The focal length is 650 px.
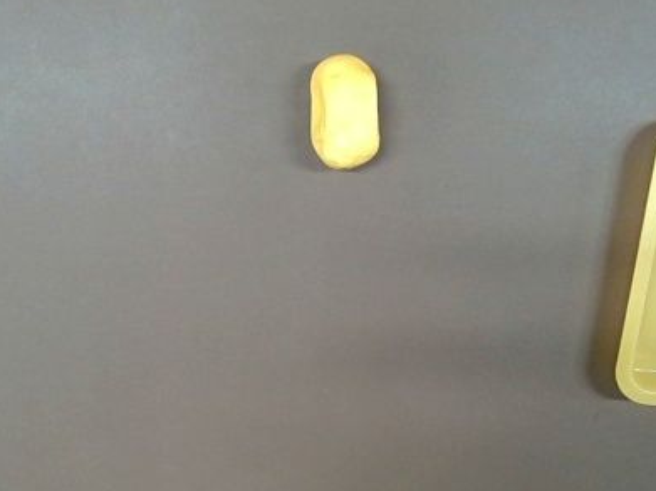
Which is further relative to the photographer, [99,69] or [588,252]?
[588,252]

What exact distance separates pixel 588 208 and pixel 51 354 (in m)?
0.52

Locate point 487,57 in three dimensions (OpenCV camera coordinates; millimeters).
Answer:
(135, -159, 589)

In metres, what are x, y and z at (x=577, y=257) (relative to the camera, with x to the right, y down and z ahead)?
(0.226, 0.012, 0.615)

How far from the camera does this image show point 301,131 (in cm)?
58.8

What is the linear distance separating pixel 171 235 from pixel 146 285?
54 millimetres

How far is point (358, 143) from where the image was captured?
54.4 cm

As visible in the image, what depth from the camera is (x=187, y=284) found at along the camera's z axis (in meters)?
0.60

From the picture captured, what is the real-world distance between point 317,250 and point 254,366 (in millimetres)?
127

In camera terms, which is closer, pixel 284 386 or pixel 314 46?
pixel 314 46

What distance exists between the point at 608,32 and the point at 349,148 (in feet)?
0.80

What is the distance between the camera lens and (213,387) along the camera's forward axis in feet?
2.02

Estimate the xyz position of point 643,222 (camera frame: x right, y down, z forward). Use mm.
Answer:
(278, -19, 605)

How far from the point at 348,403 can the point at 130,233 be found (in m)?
0.26

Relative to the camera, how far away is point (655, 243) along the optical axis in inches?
23.82

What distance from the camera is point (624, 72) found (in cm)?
59.6

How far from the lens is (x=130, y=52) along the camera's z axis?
22.46 inches

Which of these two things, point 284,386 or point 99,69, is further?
point 284,386

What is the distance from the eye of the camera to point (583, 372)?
0.63 m

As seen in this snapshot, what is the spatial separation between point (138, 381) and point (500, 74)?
1.418 feet

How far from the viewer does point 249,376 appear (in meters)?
0.61
